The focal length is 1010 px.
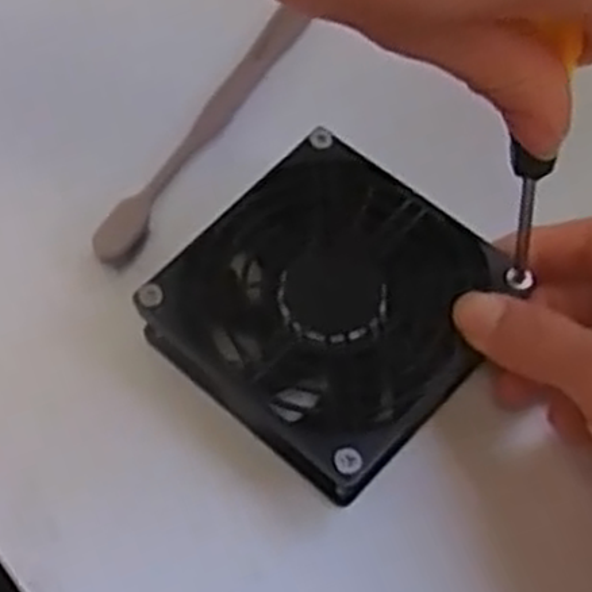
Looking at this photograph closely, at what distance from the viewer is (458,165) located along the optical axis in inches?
19.25

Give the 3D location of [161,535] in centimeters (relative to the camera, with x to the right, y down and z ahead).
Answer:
(-4.2, 7.6, 31.5)

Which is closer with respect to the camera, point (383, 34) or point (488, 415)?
point (383, 34)

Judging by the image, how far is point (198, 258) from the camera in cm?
33.1

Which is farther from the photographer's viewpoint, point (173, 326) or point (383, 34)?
point (173, 326)

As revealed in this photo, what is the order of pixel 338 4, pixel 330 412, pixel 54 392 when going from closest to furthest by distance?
pixel 338 4, pixel 330 412, pixel 54 392

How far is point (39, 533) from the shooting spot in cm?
31.5

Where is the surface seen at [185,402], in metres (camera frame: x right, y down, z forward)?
(-0.037, 0.036, 0.338)

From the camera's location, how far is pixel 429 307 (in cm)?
32.2

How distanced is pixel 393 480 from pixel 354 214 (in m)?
0.088

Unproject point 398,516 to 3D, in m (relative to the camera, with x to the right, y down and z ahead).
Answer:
(0.032, 0.070, 0.320)

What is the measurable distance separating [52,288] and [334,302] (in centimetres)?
10.4

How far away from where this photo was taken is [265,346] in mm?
317

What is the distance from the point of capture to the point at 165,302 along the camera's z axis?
1.059 feet

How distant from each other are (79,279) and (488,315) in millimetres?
143

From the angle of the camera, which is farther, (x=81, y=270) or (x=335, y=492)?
(x=81, y=270)

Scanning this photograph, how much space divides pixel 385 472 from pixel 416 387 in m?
0.035

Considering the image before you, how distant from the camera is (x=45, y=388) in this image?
341mm

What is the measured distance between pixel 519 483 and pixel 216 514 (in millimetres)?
96

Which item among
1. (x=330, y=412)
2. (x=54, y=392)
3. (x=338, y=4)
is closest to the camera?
(x=338, y=4)

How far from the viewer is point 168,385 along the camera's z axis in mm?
341

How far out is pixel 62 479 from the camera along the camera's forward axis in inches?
12.80

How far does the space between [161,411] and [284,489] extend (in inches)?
1.96
